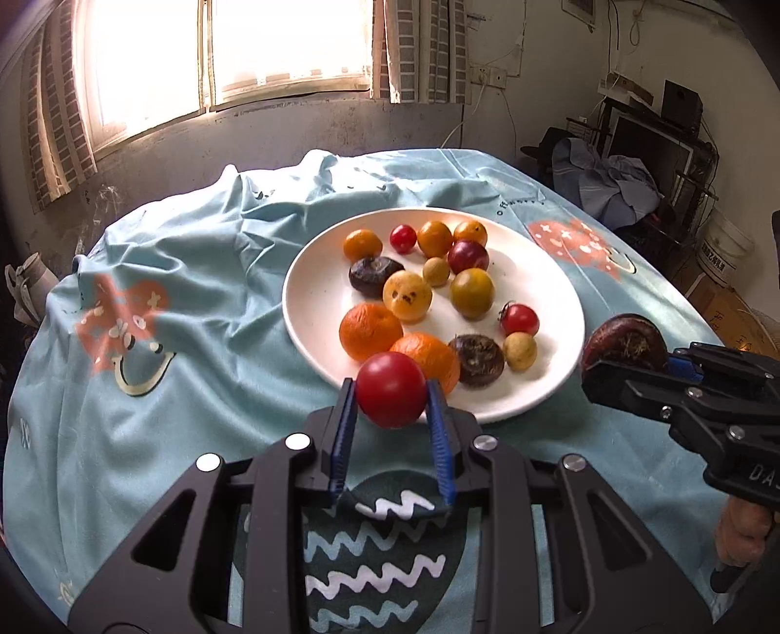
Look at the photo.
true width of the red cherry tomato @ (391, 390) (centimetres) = 2.7
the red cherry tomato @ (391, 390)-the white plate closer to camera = red cherry tomato
